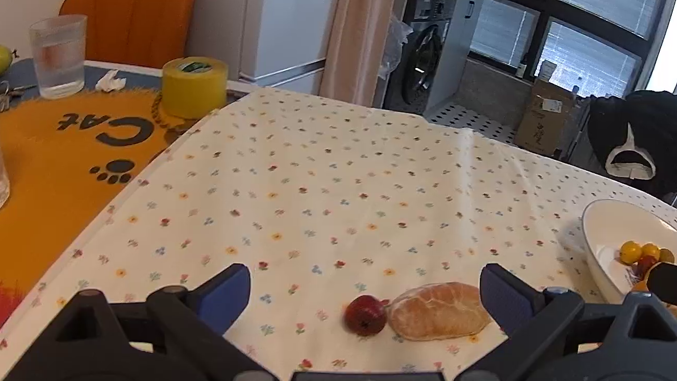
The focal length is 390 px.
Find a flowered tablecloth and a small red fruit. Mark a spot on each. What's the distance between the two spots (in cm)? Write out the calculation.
Flowered tablecloth: pixel (330, 193), depth ≈ 33.7 cm
Small red fruit: pixel (366, 314), depth ≈ 21.7 cm
Offset in the image plane ≈ 7.3 cm
Depth offset = 33.7 - 21.7 = 12.0 cm
Total distance = √(offset in the image plane² + depth offset²) = √(7.3² + 12.0²) = 14.0 cm
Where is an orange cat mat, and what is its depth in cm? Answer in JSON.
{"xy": [50, 162], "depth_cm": 28.1}
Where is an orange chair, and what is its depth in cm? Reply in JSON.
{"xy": [133, 7], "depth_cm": 82.5}
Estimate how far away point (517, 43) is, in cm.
257.3
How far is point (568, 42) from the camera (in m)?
2.382
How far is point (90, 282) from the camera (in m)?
0.194
